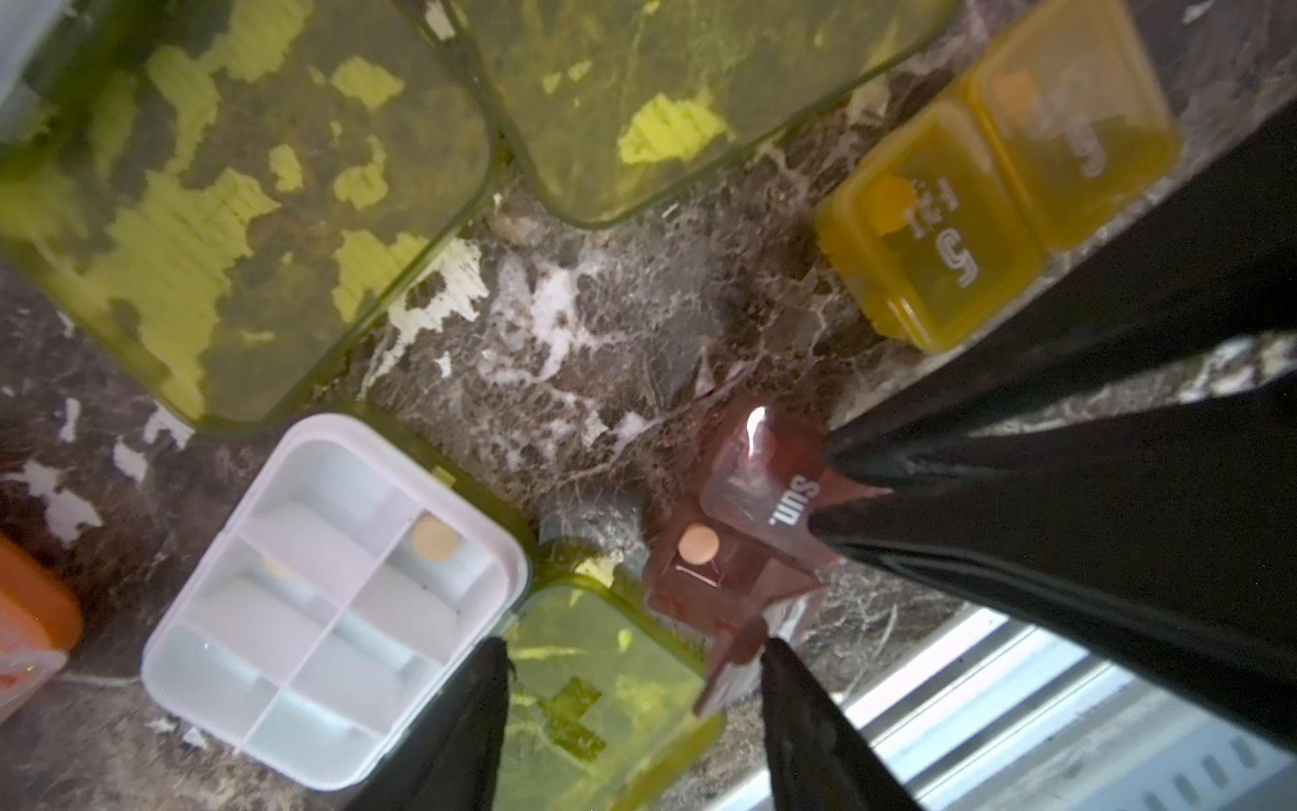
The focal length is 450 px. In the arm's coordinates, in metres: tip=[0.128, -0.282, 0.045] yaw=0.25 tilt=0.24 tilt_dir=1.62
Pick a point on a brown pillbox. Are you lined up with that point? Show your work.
Brown pillbox: at (701, 561)
Going straight down, the gripper lands at: (627, 558)
Error right in the picture ≈ 0.017 m
Error up in the picture ≈ 0.012 m
Picture right, in the arm's axes = (cos(yaw), sin(yaw)) = (cos(0.25), sin(0.25)) = (0.969, 0.247)
Picture up, in the arm's axes = (-sin(yaw), cos(yaw)) = (-0.247, 0.969)
Move = error right · picture right + error up · picture up = 0.017 · (0.969, 0.247) + 0.012 · (-0.247, 0.969) = (0.014, 0.016) m
New position = tip + move = (0.128, -0.282) + (0.014, 0.016) = (0.142, -0.266) m
Length of the move = √(0.014² + 0.016²) = 0.021 m
Lined up (within 0.02 m)? 0.021 ≥ 0.02, so no
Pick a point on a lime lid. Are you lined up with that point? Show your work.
Lime lid: at (604, 709)
Going straight down, the gripper lands at: (627, 558)
Error right in the picture ≈ -0.008 m
Error up in the picture ≈ -0.050 m
Picture right, in the arm's axes = (cos(yaw), sin(yaw)) = (cos(0.25), sin(0.25)) = (0.969, 0.247)
Picture up, in the arm's axes = (-sin(yaw), cos(yaw)) = (-0.247, 0.969)
Move = error right · picture right + error up · picture up = -0.008 · (0.969, 0.247) + (-0.050) · (-0.247, 0.969) = (0.005, -0.050) m
New position = tip + move = (0.128, -0.282) + (0.005, -0.050) = (0.133, -0.332) m
Length of the move = √(0.005² + (-0.050)²) = 0.050 m
Lined up (within 0.02 m)? 0.050 ≥ 0.02, so no
